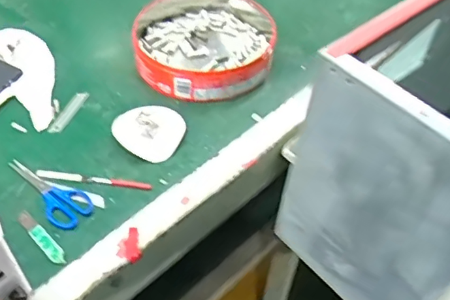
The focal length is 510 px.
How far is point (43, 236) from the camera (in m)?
0.710
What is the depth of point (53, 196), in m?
0.766
